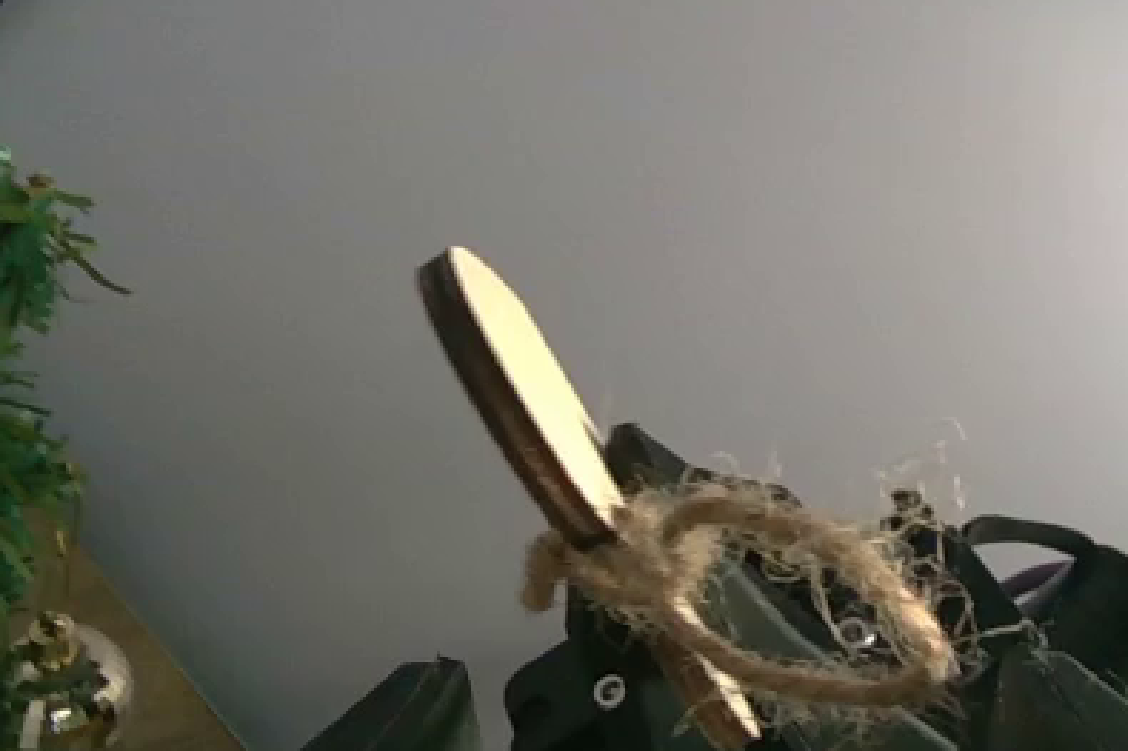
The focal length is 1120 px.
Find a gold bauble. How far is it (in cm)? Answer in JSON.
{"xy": [55, 709], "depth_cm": 27.4}
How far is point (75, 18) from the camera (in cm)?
84.3
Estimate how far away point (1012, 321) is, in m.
0.743
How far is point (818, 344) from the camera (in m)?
0.766
